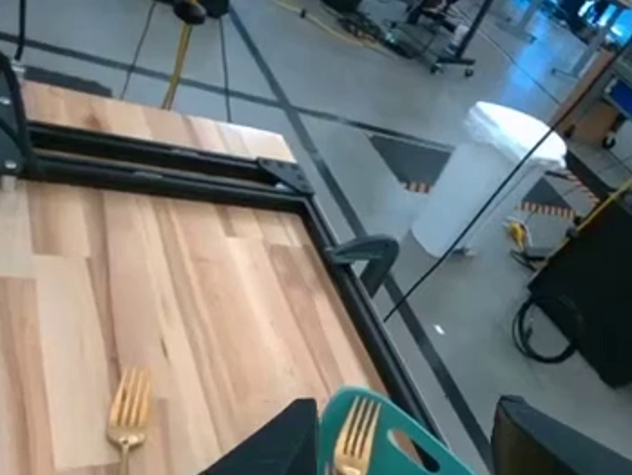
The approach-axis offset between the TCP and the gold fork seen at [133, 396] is twelve inches.
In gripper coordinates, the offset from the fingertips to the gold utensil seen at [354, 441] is one inch left, seven inches down and eleven inches forward.
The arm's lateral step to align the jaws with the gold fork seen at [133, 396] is seven inches left.
